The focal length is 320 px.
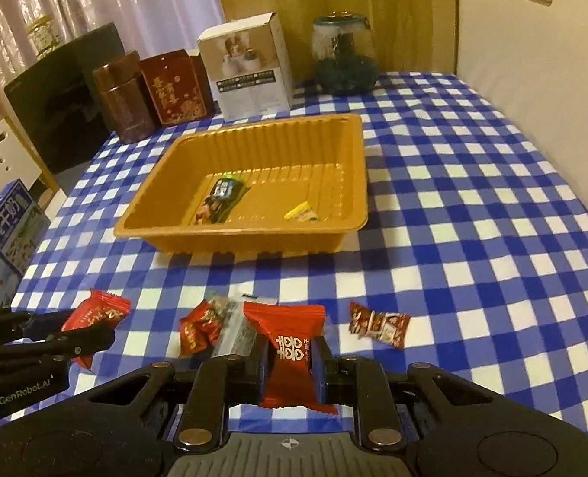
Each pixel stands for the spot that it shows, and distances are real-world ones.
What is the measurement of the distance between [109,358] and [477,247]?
0.408m

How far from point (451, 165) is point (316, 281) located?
0.262 meters

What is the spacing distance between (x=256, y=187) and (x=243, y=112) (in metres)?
0.240

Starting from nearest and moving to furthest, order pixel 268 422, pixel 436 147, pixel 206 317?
pixel 268 422 < pixel 206 317 < pixel 436 147

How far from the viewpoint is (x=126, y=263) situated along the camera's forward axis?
0.378 metres

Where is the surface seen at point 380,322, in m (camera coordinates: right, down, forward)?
(0.072, 0.069, 0.256)

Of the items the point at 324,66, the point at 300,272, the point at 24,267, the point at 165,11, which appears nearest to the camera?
the point at 300,272

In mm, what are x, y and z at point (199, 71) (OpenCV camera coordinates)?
(-185, -338, 566)

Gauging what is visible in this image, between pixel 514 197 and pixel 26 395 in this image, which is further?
pixel 514 197

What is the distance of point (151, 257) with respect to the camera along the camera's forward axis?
0.378m

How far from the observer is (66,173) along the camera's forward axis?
0.882 meters

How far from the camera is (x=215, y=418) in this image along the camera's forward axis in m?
0.060

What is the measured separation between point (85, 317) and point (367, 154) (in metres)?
0.399

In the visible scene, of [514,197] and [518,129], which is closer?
[514,197]

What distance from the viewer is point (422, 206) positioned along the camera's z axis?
14.25 inches

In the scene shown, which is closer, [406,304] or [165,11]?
[406,304]

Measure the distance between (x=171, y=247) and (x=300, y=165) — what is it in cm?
20.8

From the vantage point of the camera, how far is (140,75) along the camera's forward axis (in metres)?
0.559

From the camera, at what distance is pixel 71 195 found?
20.93 inches

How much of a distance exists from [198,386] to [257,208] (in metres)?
0.341

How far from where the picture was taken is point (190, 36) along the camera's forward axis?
1.281 metres

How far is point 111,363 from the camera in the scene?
0.920 ft

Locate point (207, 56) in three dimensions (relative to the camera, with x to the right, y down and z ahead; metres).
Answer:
(-0.154, -0.331, 0.504)
